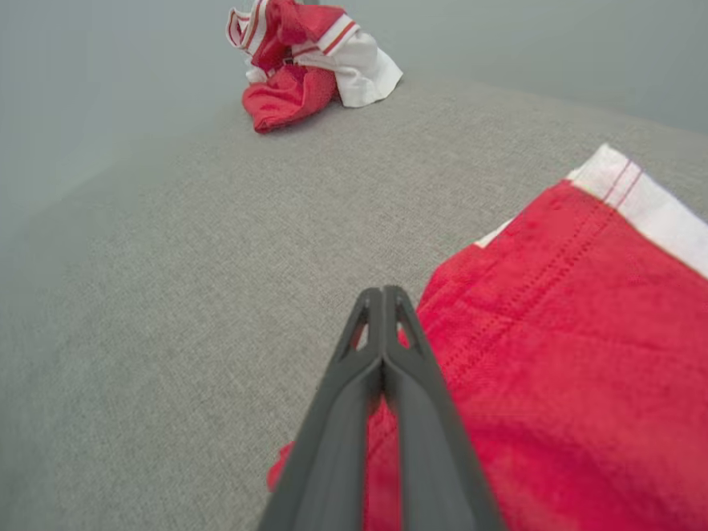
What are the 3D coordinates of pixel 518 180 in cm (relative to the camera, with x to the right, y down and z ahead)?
(9.9, -5.1, 23.4)

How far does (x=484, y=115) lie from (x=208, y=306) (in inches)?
9.46

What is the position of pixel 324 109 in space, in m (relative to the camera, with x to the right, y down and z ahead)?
(-0.027, -0.143, 0.362)

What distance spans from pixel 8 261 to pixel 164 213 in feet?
0.56

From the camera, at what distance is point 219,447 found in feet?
0.56

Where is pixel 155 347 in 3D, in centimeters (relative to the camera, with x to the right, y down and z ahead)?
(-11.1, 4.6, 22.3)

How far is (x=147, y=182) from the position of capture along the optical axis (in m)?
0.36

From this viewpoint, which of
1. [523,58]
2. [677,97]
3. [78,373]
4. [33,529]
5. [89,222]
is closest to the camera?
[33,529]

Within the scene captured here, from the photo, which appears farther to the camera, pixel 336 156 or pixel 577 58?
pixel 577 58

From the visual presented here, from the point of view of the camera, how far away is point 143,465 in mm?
178

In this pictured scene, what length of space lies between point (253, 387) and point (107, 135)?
76.5cm

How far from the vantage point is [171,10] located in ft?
2.34

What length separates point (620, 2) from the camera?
0.43 m

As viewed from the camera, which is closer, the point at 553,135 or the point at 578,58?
the point at 553,135

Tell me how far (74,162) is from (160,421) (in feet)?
2.44

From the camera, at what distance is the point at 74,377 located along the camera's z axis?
231mm

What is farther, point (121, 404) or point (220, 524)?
point (121, 404)

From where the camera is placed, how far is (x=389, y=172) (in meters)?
0.27

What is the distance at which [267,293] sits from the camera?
0.22 metres

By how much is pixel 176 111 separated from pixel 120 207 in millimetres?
536

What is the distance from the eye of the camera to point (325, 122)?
1.128 feet

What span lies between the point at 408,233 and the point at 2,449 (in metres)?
0.26

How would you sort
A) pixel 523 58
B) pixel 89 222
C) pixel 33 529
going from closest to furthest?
pixel 33 529, pixel 89 222, pixel 523 58
